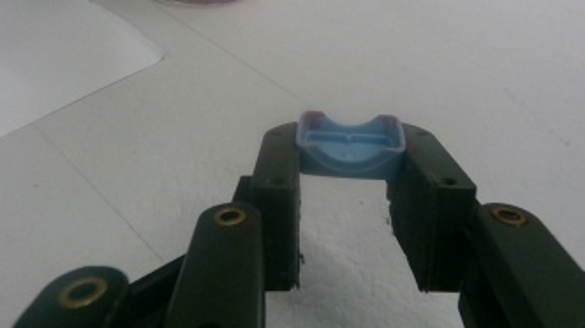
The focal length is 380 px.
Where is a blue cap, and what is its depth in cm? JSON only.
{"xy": [348, 143], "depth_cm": 8.3}
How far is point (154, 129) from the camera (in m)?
0.16
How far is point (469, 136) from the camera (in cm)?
18.0
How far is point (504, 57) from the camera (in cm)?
22.8
